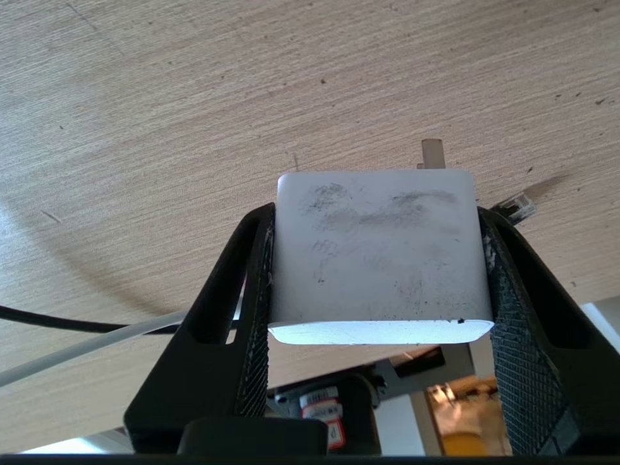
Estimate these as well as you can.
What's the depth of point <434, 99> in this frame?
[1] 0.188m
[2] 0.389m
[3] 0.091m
[1]

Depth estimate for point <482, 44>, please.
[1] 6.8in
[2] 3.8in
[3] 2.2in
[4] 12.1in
[1]

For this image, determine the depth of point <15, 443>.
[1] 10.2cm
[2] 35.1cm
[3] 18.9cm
[2]

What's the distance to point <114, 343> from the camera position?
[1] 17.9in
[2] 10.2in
[2]

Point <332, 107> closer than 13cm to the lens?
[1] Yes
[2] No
[2]

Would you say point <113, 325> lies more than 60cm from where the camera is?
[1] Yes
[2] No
[2]

